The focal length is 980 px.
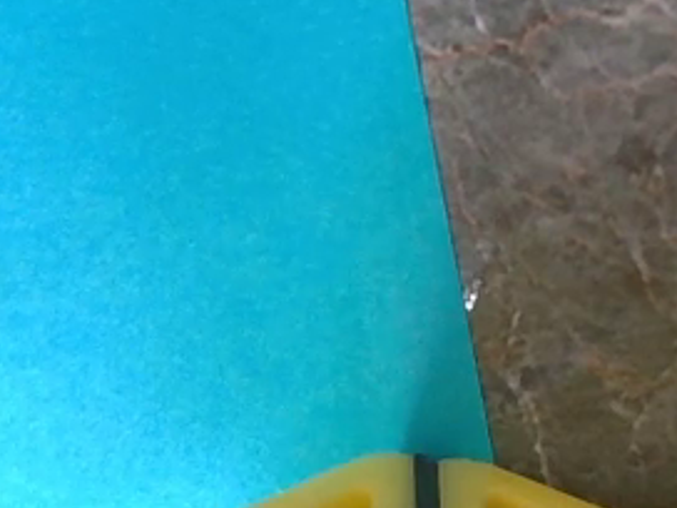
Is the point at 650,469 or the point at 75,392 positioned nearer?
the point at 650,469

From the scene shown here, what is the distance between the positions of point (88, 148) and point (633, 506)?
0.059 meters

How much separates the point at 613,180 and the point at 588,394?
19 mm

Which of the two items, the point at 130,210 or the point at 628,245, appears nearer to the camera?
the point at 628,245

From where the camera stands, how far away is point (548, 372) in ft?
0.269

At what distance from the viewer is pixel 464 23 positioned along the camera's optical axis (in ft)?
0.241

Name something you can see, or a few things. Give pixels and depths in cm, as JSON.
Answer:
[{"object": "paper", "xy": [31, 46], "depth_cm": 9.2}]

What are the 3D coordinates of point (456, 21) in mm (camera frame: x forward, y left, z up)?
(74, -9, 18)

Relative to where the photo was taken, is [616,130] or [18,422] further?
[18,422]

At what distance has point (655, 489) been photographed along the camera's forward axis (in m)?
0.080

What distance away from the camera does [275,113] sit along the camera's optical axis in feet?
0.273

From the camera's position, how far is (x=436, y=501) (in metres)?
0.082

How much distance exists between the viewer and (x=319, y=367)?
0.304 feet

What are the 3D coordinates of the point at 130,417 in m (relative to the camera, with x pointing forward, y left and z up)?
(0.105, 0.021, -0.016)

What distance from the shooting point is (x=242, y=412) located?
99 millimetres

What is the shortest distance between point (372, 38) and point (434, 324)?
0.026m

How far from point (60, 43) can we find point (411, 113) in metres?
0.034

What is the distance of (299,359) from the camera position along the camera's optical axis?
9.3cm
